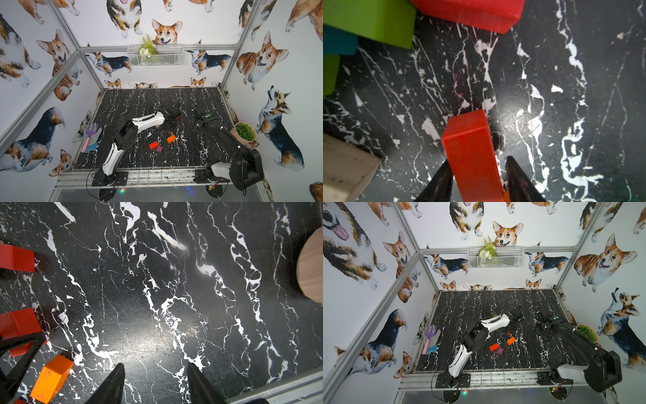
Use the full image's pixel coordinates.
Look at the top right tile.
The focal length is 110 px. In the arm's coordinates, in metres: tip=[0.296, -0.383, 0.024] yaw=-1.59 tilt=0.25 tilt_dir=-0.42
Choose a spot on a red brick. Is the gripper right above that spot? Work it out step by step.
Red brick: pixel (466, 133)
Spot straight below the gripper: (481, 163)
Gap right in the image ≈ -0.010 m
Gap up in the image ≈ 0.039 m
Image right, in the arm's axes = (cos(yaw), sin(yaw)) = (cos(-1.59), sin(-1.59)) = (-0.019, -1.000)
Image up, in the arm's axes = (-sin(yaw), cos(yaw)) = (1.000, -0.019)
Move = gap right · image right + gap up · image up = -0.010 · (-0.019, -1.000) + 0.039 · (1.000, -0.019) = (0.039, 0.009) m
Goal = tip + move = (0.296, -0.383) + (0.039, 0.009) = (0.335, -0.374) m
Length of the move = √(0.039² + 0.009²) = 0.040 m
Lined up (within 0.02 m)? 0.040 ≥ 0.02, so no
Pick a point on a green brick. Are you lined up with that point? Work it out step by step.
Green brick: pixel (375, 19)
Spot straight below the gripper: (481, 163)
Gap right in the image ≈ -0.048 m
Gap up in the image ≈ 0.092 m
Image right, in the arm's axes = (cos(yaw), sin(yaw)) = (cos(-1.59), sin(-1.59)) = (-0.019, -1.000)
Image up, in the arm's axes = (-sin(yaw), cos(yaw)) = (1.000, -0.019)
Move = gap right · image right + gap up · image up = -0.048 · (-0.019, -1.000) + 0.092 · (1.000, -0.019) = (0.093, 0.046) m
Goal = tip + move = (0.296, -0.383) + (0.093, 0.046) = (0.389, -0.337) m
Length of the move = √(0.093² + 0.046²) = 0.104 m
Lined up (within 0.02 m)? 0.104 ≥ 0.02, so no
